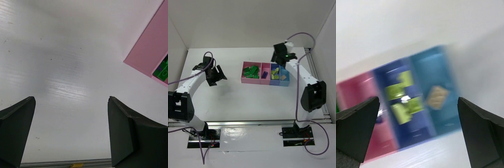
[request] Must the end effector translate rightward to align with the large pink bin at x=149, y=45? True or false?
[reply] True.
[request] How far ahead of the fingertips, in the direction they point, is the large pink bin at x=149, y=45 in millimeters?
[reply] 124 millimeters.
